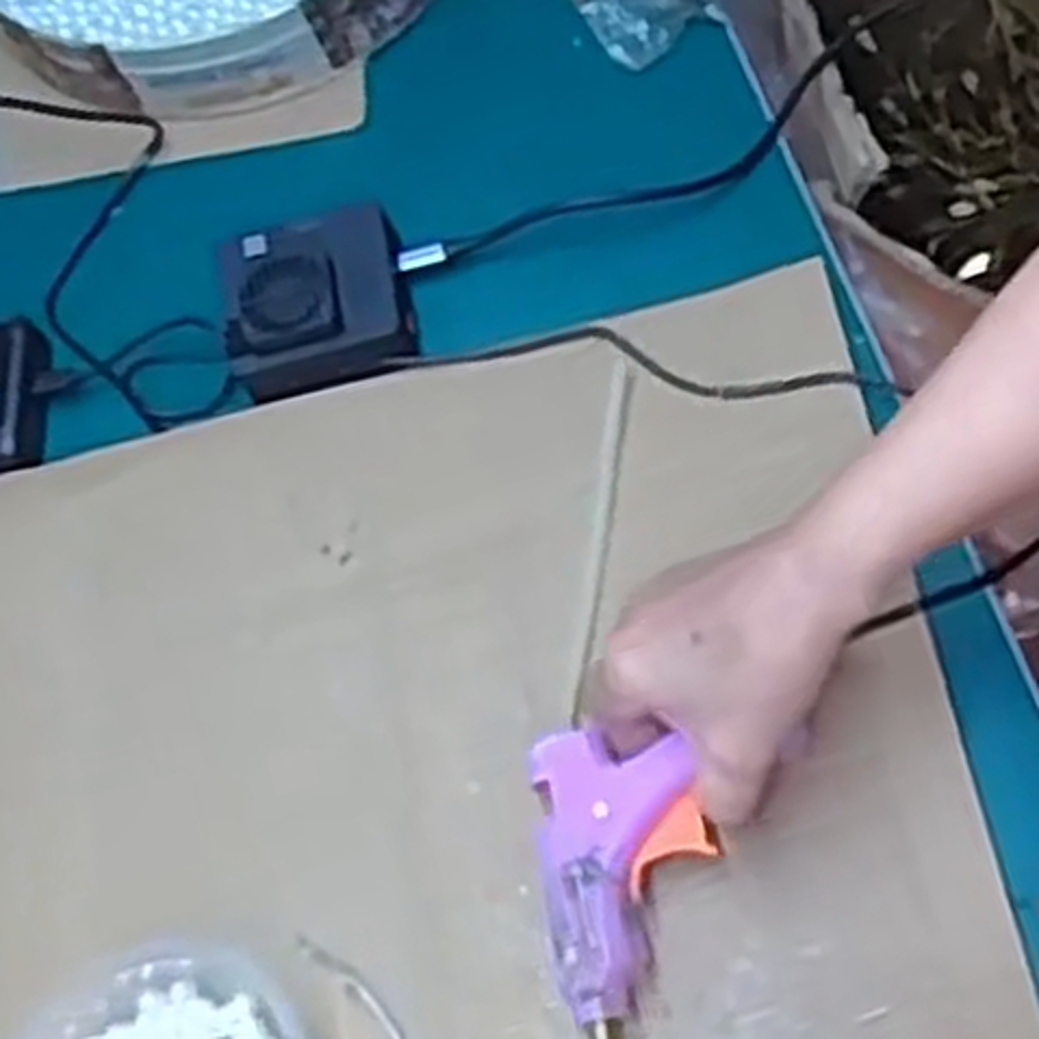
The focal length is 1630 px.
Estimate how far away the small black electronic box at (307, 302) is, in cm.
72.1
